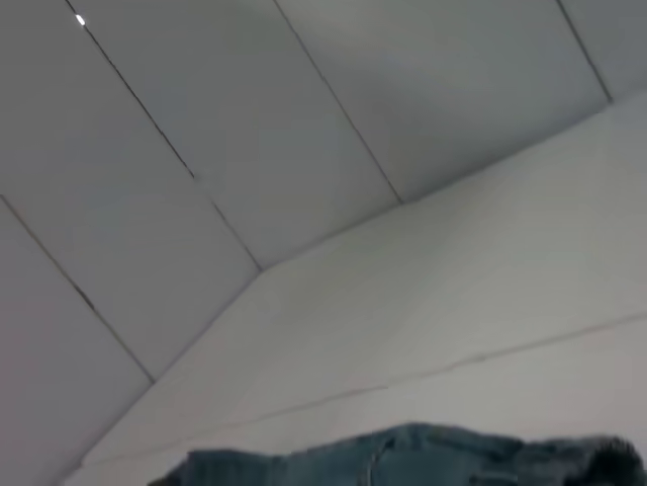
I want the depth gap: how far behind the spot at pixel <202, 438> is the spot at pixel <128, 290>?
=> 35.2 cm
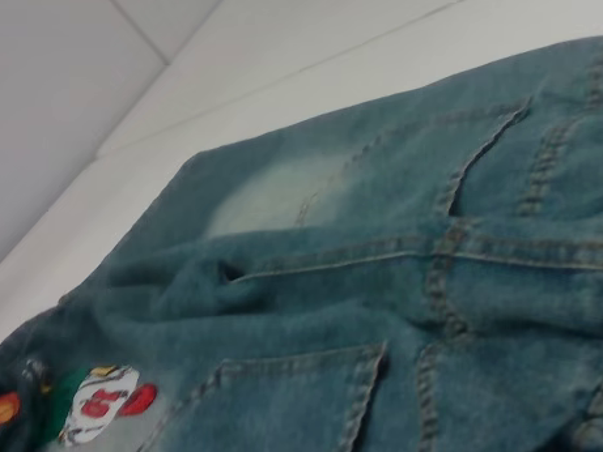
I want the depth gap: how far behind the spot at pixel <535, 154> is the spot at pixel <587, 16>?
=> 7.9 cm
